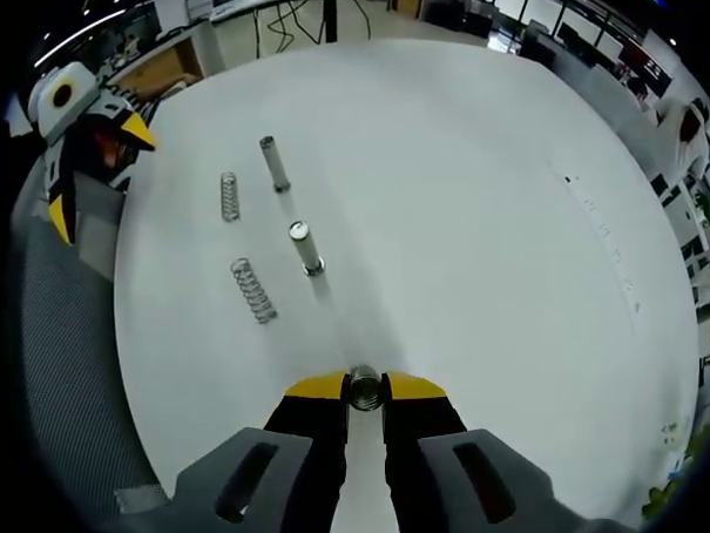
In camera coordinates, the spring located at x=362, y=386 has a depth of 10.9 cm.
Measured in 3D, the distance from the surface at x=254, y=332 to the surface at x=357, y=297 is 8.1 cm.
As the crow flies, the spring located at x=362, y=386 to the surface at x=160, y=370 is 17.8 cm.
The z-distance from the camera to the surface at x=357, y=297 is 17.8 cm.
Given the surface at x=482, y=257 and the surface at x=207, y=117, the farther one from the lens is the surface at x=207, y=117.
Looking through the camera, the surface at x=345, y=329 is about 17.0 cm away.
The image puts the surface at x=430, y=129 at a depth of 25.1 cm.
